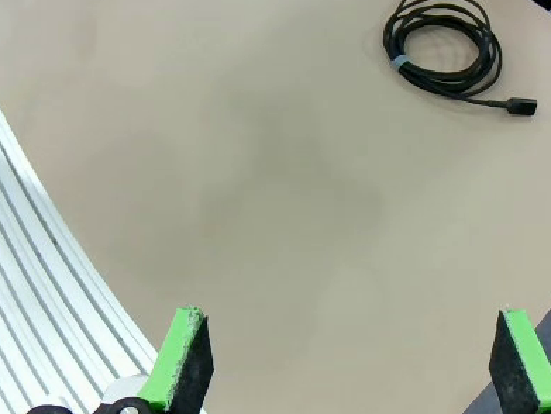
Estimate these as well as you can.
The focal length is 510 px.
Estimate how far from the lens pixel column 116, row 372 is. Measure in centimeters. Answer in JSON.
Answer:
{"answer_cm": 56.8}
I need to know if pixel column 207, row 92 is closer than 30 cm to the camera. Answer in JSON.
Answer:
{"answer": false}
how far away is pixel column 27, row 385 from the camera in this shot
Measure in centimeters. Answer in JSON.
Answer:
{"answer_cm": 56.8}
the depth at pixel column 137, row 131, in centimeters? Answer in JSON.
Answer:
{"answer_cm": 52.9}
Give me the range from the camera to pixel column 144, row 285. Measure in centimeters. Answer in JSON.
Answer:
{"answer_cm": 45.3}
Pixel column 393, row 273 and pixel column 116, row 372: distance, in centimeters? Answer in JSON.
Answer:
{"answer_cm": 35.2}
